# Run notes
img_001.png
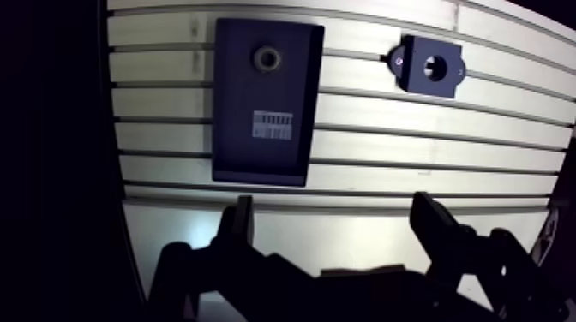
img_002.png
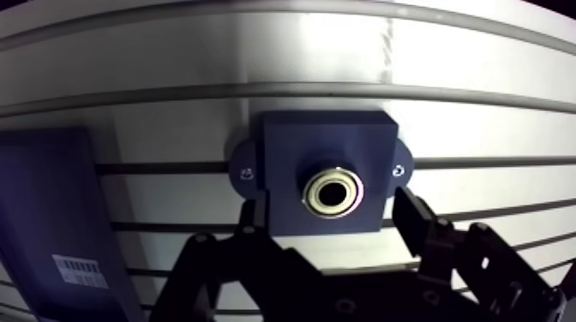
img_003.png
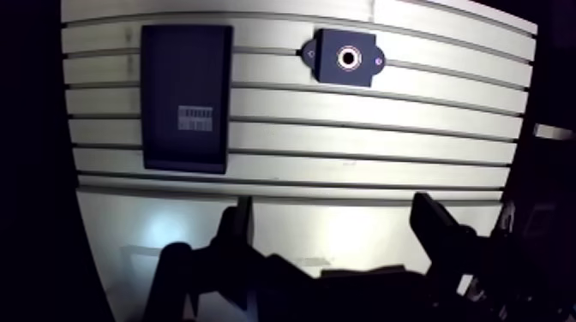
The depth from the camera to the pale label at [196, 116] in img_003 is 18 in.
